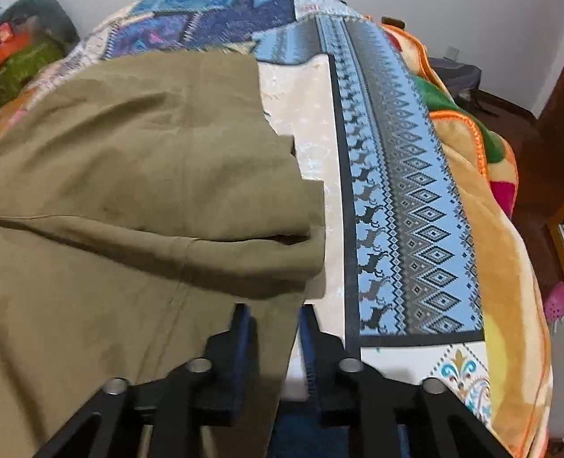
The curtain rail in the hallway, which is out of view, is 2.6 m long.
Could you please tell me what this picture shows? It shows a folded olive-coloured cloth item lying on a patterned cover, with a dark gripper at the bottom edge.
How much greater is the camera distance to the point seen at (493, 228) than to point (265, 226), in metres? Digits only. 0.026
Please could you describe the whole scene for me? An olive-coloured piece of fabric lies folded on a cover with blue, white and black patterns. Brightly coloured fabric in orange, green and pink runs along the right side, with a brown floor beyond it. The two dark fingers of a gripper reach in from the bottom.
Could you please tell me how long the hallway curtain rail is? 2.6 m
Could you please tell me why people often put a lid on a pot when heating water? A lid keeps the heat in, so the water boils sooner.
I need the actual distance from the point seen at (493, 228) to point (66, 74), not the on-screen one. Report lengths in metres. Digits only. 0.740
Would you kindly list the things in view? Olive cloth, patterned cover, colourful fabric, dark gripper
